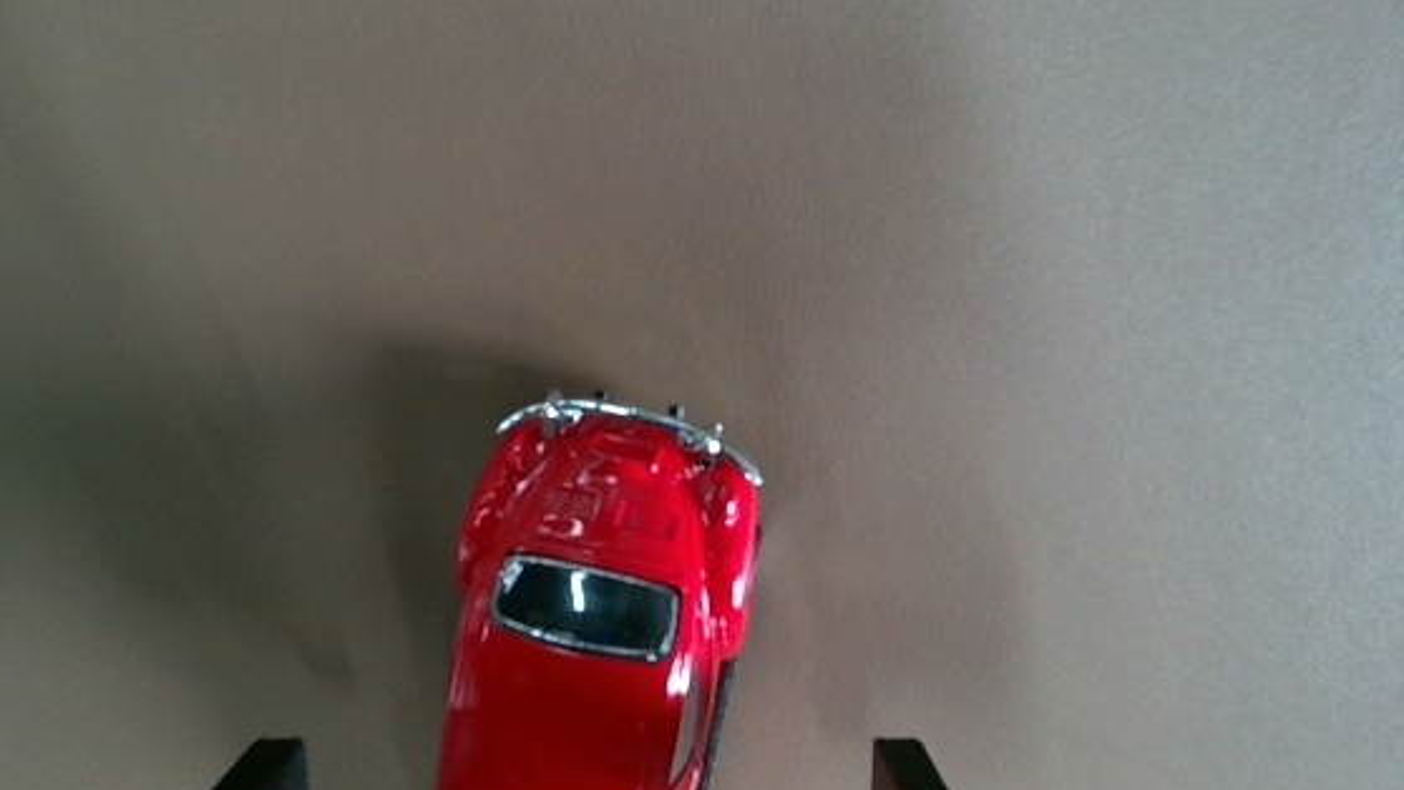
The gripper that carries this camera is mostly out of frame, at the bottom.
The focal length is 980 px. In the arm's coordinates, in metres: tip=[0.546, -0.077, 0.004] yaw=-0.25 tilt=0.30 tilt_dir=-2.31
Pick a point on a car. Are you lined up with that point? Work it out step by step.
Car: pixel (612, 517)
Going straight down, the gripper lands at: (590, 759)
Offset right in the picture ≈ 0.008 m
Offset up in the picture ≈ 0.050 m
Picture right, in the arm's axes = (cos(yaw), sin(yaw)) = (cos(-0.25), sin(-0.25)) = (0.969, -0.247)
Picture up, in the arm's axes = (-sin(yaw), cos(yaw)) = (0.247, 0.969)
Move = offset right · picture right + offset up · picture up = 0.008 · (0.969, -0.247) + 0.050 · (0.247, 0.969) = (0.020, 0.046) m
Target = tip + move = (0.546, -0.077) + (0.020, 0.046) = (0.566, -0.031) m
Distance to move = √(0.020² + 0.046²) = 0.050 m
Lined up (within 0.02 m)? 0.050 ≥ 0.02, so no
